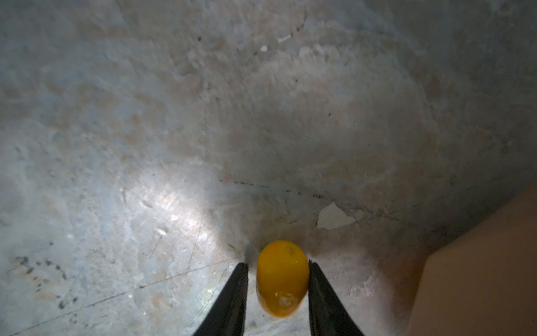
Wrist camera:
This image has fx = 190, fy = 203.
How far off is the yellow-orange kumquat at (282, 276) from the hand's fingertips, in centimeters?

1.6 centimeters.

